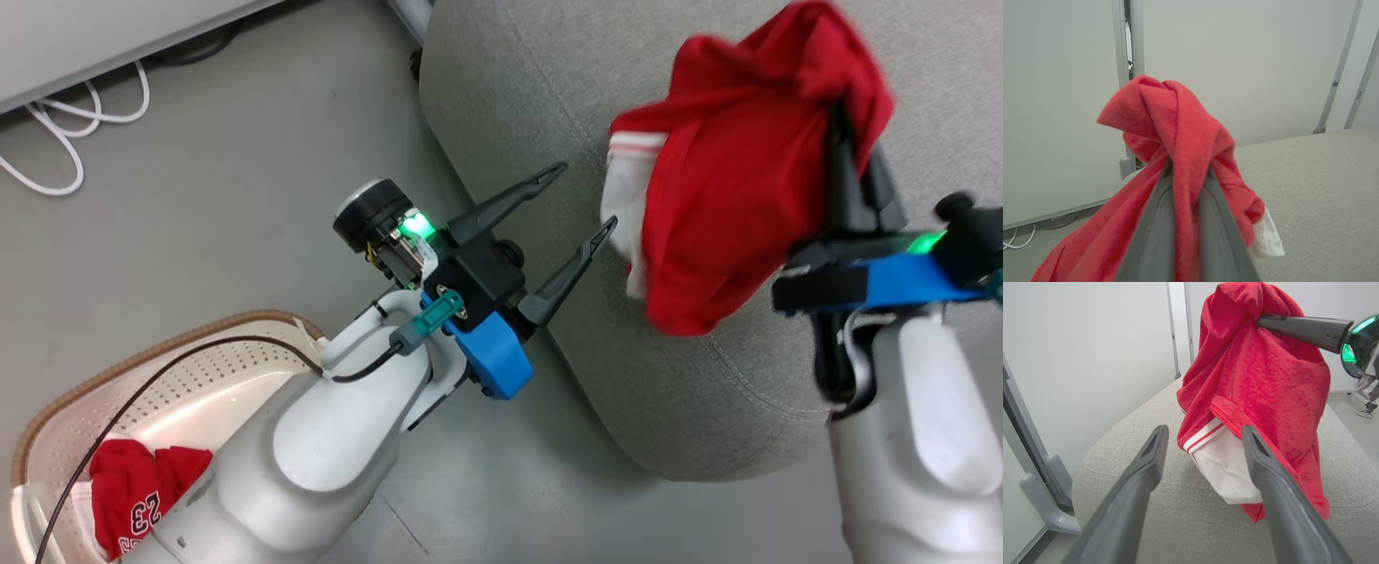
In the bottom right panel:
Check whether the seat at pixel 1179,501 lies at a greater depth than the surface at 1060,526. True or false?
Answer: false
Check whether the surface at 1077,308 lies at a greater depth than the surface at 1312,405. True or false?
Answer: true
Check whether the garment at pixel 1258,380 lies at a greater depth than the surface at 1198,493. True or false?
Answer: false
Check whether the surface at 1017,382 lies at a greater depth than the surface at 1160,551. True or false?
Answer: true
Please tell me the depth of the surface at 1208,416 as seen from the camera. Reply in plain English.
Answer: Its depth is about 19.8 cm.
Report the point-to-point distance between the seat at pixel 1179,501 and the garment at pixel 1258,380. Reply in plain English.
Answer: About 20.7 cm apart.
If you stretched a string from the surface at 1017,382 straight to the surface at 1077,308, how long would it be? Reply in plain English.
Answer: Straight line: 30.2 cm.
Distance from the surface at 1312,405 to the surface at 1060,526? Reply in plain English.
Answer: About 69.1 cm, straight-line.
